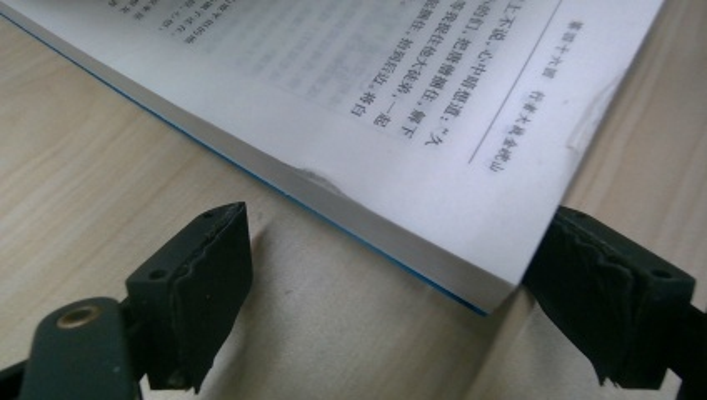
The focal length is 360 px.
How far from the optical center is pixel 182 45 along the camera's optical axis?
105mm

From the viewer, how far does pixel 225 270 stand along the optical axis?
0.080 metres

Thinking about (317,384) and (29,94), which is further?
(29,94)

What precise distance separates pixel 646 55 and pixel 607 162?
0.191 feet

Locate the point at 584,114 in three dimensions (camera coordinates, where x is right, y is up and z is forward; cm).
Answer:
(5.7, 2.1, 8.9)

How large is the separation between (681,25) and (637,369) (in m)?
0.163

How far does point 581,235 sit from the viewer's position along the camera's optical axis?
72 millimetres

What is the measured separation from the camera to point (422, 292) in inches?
4.17

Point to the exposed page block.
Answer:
(467, 250)

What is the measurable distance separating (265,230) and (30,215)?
75 mm

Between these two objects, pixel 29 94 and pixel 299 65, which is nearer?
pixel 299 65

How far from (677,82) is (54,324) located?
201mm

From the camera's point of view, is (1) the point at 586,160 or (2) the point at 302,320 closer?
(2) the point at 302,320

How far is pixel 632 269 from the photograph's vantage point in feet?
0.198

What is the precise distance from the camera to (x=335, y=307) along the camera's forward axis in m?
0.104

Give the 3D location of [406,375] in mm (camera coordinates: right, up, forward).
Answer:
(14, -47, 97)

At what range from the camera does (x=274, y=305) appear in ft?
0.340

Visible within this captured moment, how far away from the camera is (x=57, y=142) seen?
0.124m
